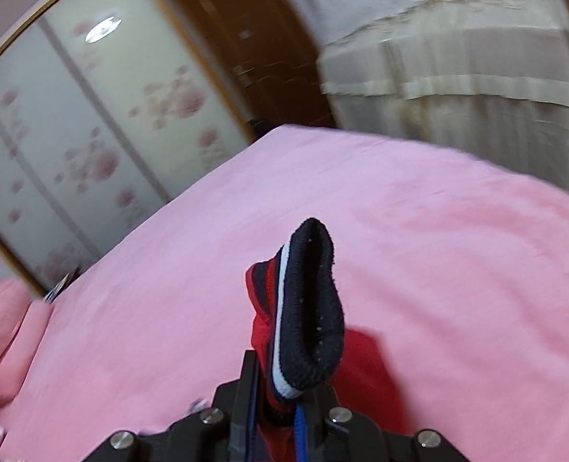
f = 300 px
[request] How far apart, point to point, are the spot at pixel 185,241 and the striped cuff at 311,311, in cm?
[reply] 75.5 cm.
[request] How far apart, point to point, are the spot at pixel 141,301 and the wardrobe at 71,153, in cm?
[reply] 164.0 cm.
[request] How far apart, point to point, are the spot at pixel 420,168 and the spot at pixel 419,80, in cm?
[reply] 84.4 cm.
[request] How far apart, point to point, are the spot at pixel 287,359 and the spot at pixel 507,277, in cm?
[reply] 29.1 cm.
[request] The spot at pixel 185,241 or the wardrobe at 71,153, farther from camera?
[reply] The wardrobe at 71,153.
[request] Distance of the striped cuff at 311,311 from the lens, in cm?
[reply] 7.3 cm.
